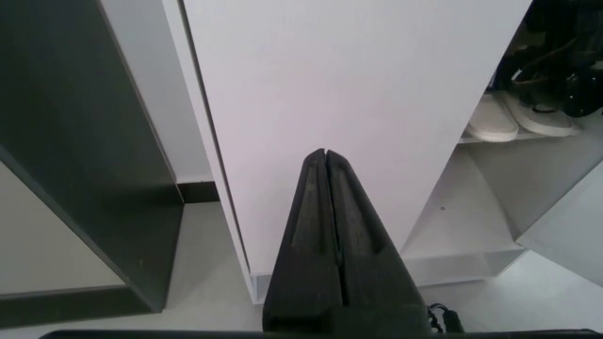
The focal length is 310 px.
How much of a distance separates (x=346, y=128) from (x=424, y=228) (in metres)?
0.349

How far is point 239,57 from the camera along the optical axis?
0.738ft

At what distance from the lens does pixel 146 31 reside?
17.80 inches

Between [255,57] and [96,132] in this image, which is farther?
[96,132]

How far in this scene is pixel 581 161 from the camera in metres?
0.411

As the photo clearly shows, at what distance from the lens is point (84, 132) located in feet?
1.226

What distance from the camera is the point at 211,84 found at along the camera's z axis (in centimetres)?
23.8

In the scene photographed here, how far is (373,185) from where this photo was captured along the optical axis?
357 millimetres

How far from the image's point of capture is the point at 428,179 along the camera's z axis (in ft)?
1.172

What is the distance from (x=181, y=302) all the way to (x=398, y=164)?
48.9 centimetres

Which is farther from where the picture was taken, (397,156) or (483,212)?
(483,212)

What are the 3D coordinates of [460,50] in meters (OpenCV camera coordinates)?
(0.123, -0.096, 0.238)

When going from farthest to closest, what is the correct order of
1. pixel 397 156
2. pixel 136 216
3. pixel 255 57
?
pixel 136 216, pixel 397 156, pixel 255 57

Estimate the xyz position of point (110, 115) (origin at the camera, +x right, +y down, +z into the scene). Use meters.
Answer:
(-0.272, -0.084, 0.436)

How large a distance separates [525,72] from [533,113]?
0.192 ft

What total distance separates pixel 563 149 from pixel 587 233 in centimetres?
12.5

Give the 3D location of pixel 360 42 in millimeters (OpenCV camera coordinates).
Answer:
(43, -96, 226)

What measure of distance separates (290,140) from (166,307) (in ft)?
1.547

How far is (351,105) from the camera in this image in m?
0.267

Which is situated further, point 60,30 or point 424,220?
point 424,220

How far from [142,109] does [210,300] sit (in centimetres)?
37.4

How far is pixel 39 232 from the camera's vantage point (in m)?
0.351

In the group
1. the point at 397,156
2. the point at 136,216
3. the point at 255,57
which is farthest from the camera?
the point at 136,216
